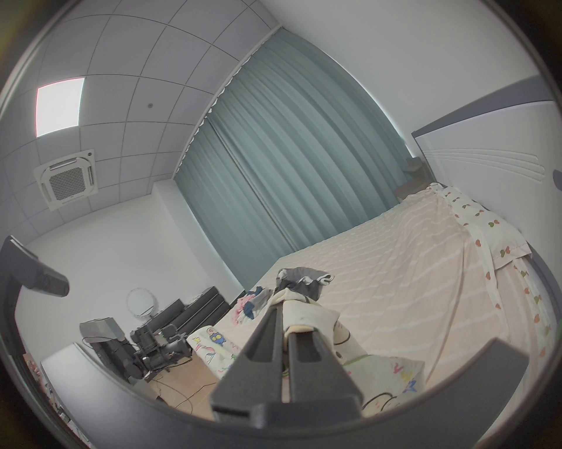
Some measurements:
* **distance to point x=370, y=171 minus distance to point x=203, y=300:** -3.0 ft.
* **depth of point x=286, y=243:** 6.8 ft.
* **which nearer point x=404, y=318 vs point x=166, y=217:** Point x=404, y=318.
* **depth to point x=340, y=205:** 5.3 ft.
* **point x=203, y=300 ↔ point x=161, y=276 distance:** 3.0 ft.
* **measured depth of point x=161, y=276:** 7.2 ft.
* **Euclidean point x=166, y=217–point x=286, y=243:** 7.9 ft.
